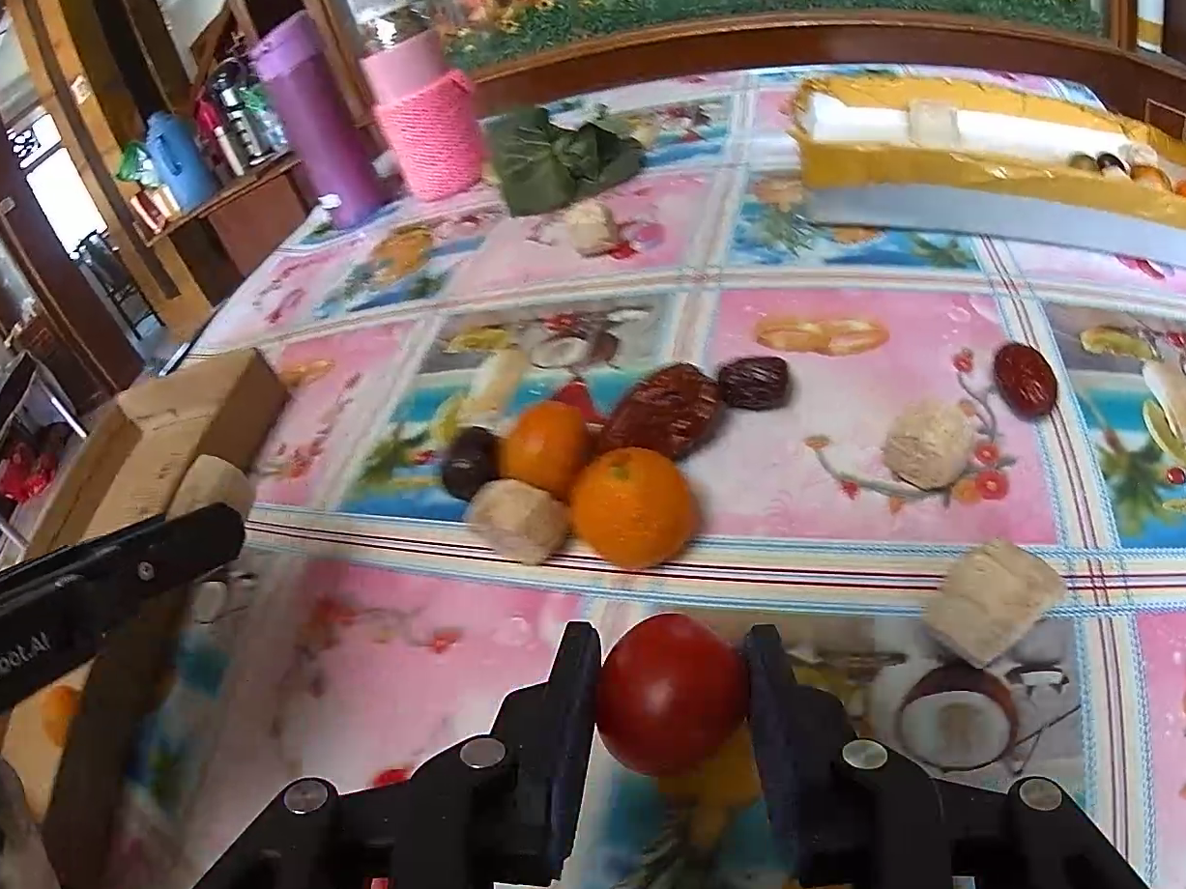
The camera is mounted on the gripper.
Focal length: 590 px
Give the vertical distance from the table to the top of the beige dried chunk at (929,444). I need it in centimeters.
2.1 cm
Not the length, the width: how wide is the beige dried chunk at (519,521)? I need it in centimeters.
3.0 cm
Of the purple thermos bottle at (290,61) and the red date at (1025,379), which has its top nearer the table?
The red date
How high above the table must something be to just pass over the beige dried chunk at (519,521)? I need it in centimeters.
2.6 cm
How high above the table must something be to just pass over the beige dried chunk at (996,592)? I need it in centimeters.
2.7 cm
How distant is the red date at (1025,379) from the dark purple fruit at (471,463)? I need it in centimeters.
19.5 cm
